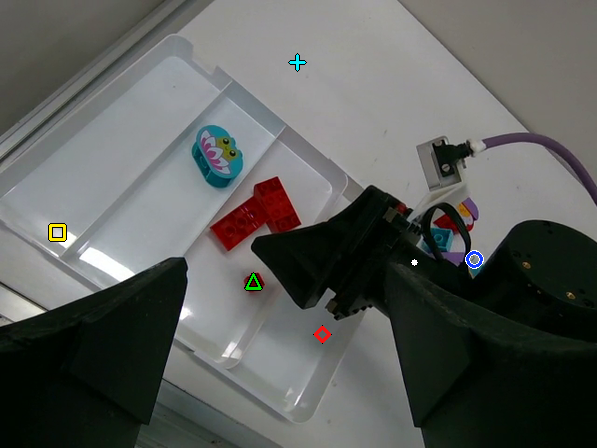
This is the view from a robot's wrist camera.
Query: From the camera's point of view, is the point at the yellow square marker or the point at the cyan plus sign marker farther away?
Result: The point at the cyan plus sign marker
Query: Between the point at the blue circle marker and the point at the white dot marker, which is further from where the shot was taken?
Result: The point at the blue circle marker
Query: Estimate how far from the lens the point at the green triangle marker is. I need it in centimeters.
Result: Approx. 39.6 cm
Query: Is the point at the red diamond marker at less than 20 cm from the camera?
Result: No
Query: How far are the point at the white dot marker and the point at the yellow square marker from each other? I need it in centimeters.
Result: Approx. 31.7 cm
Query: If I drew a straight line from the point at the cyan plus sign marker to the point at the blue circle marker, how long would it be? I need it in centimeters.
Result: Approx. 39.8 cm
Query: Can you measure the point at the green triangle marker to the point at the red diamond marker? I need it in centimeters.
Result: Approx. 10.6 cm
